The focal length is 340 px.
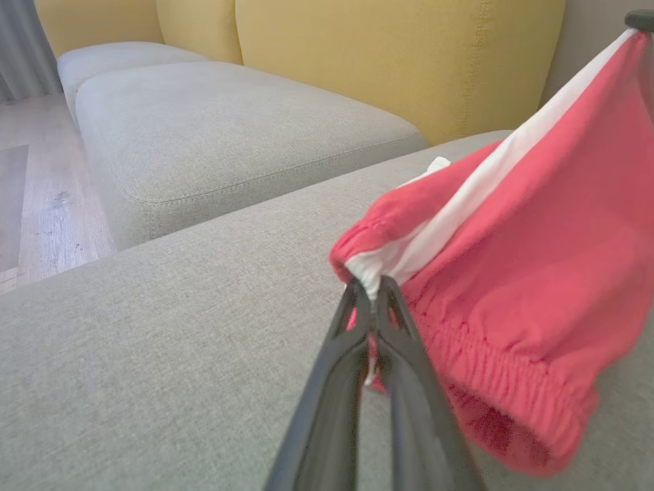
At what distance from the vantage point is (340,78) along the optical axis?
35.81 inches

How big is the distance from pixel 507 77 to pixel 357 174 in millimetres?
468

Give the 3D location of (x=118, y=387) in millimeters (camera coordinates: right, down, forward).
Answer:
(-104, 71, 175)

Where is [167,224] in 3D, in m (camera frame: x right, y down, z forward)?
(-0.204, -0.027, 0.463)

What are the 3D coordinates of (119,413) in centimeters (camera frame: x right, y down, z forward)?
(-9.7, 7.9, 16.3)

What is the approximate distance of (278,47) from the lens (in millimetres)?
1140

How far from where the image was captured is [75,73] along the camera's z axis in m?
1.375

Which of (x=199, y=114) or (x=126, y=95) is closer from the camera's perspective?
(x=199, y=114)

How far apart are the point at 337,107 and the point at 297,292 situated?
0.573 m

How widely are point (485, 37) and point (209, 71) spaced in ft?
2.656

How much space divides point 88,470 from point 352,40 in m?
0.919

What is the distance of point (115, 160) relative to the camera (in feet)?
1.882

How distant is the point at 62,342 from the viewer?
0.682ft

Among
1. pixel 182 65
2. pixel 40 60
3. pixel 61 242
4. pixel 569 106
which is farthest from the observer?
pixel 40 60

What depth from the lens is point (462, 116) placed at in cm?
65.7

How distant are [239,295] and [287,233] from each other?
7.8 cm

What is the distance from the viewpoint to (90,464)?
0.145 meters

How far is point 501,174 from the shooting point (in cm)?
13.2

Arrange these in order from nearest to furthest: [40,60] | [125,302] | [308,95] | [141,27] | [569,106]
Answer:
[569,106] → [125,302] → [308,95] → [141,27] → [40,60]

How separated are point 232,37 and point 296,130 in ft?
3.598

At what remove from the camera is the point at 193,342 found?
19.4 centimetres

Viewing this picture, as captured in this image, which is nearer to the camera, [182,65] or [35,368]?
[35,368]
